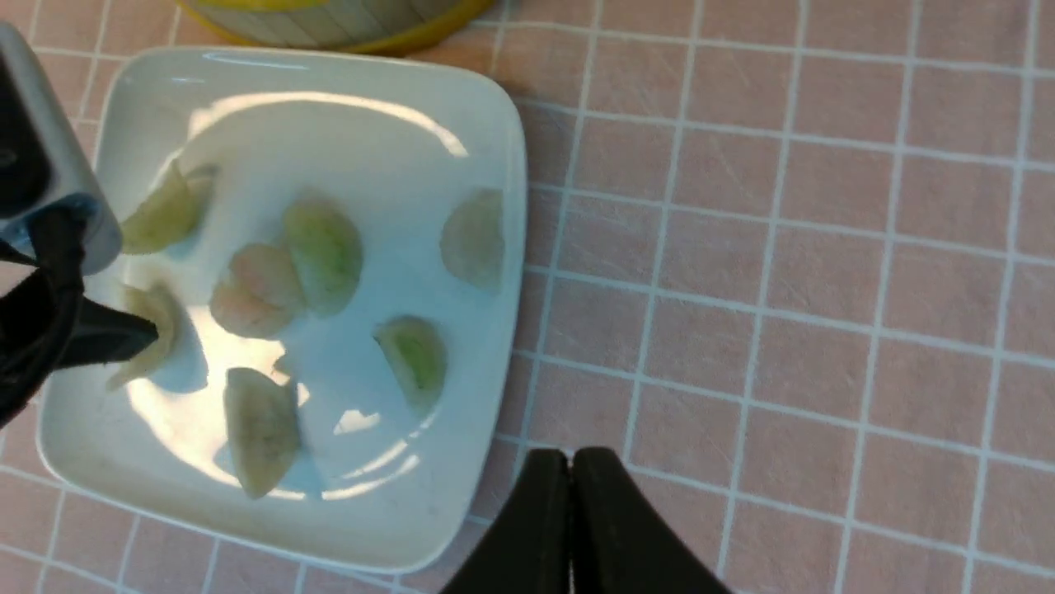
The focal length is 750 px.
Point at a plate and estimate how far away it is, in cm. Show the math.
Position in the image: (390, 133)
Edge pixels: (241, 541), (346, 56)
Size in pixels = √((346 − 241)² + (541 − 56)²) = 496 px
Real size ≈ 24.5 cm
Depth = focal length × real size / size in pixels = 750 × 24.5 / 496 = 37.0 cm
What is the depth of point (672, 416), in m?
0.34
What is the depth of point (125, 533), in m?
0.40
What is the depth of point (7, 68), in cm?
23.1
